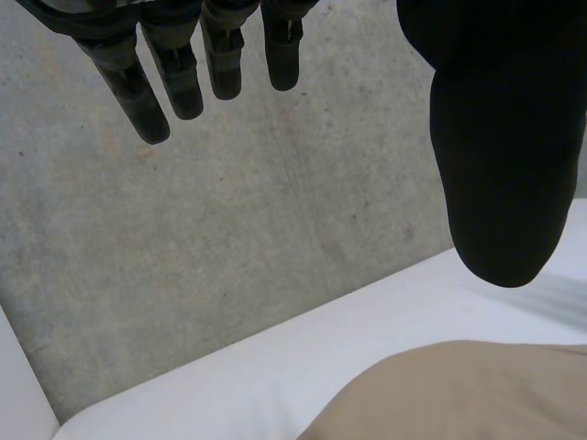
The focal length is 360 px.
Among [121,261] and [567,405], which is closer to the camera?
[567,405]

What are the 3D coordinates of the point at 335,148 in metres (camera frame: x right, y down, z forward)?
(0.085, -0.157, 0.753)

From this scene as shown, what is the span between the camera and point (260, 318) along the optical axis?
0.739 m

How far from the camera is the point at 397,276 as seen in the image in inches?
30.74

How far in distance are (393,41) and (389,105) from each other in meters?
0.137

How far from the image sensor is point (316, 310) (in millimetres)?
750

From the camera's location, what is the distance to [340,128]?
2.469 feet

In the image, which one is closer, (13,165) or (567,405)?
(567,405)

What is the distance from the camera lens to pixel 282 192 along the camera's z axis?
2.403 feet

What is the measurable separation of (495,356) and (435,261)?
0.443 m

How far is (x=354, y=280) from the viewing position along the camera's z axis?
78.3cm

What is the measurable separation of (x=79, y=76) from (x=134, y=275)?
1.214 ft

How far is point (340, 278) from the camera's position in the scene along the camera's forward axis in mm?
776

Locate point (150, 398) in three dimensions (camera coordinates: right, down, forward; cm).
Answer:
(-25.2, 30.8, 62.7)

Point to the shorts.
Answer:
[459,395]

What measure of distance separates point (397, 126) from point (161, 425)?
0.715 metres

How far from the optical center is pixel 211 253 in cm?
70.7
